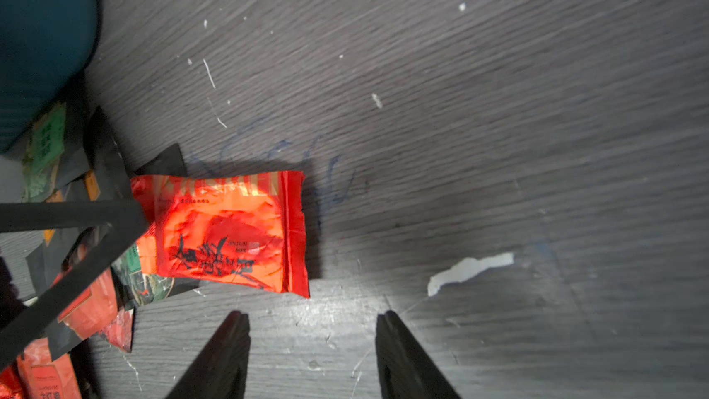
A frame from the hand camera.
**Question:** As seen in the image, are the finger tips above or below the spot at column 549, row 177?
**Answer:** below

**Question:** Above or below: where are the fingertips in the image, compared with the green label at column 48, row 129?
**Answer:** below

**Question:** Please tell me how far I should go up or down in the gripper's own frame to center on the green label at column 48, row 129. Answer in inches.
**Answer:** up: 0.7 inches

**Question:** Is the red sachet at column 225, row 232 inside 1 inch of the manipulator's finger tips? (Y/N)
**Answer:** N

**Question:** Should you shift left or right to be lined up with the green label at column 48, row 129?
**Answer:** left

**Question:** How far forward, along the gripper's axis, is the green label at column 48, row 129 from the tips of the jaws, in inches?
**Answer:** about 5.1 inches

